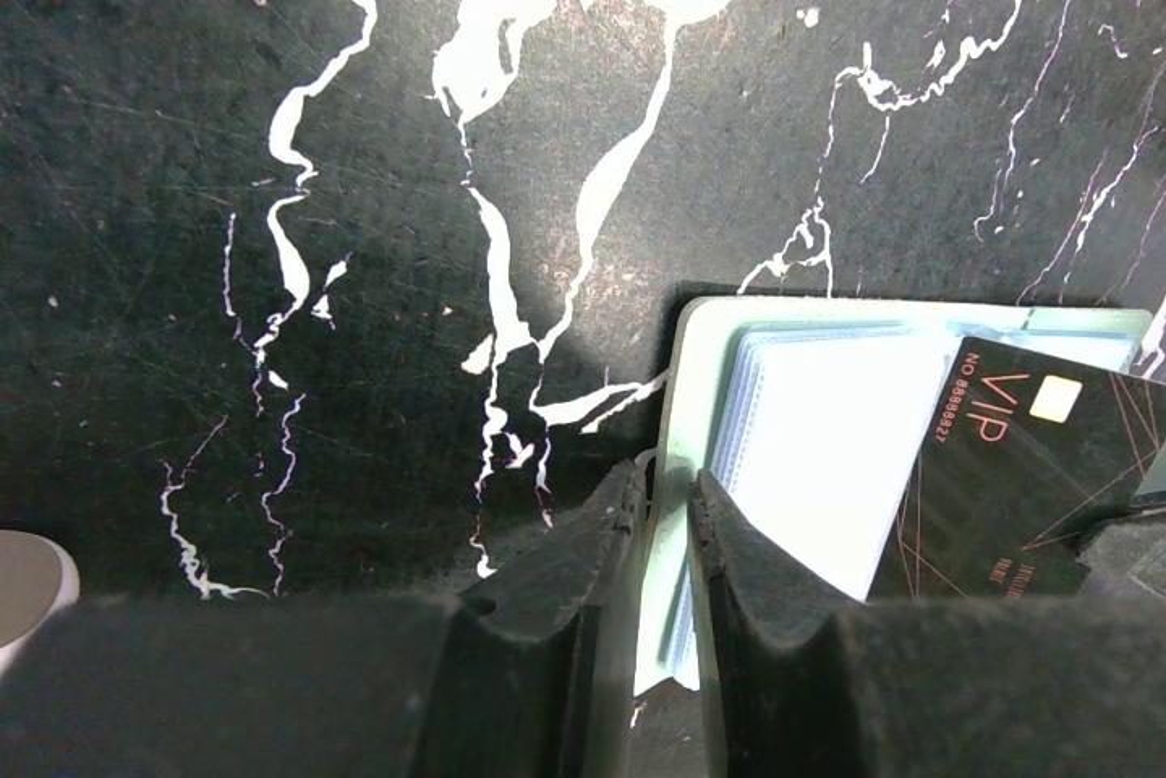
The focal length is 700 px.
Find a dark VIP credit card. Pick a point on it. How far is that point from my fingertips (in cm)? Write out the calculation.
Where the fingertips would meet: pixel (662, 479), depth ≈ 14.9 cm
Dark VIP credit card: pixel (1051, 428), depth ≈ 17.1 cm
Ahead = object depth − fingertip depth = 17.1 − 14.9 = 2.2 cm
Right of the fingertips ≈ 9.5 cm
Down from the fingertips ≈ -1.0 cm
Straight-line distance = √(ahead² + right² + down²) = √(2.2² + 9.5² + (-1.0)²) = 9.8 cm
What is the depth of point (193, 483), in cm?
11.2
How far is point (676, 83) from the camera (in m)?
0.117
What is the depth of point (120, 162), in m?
0.090
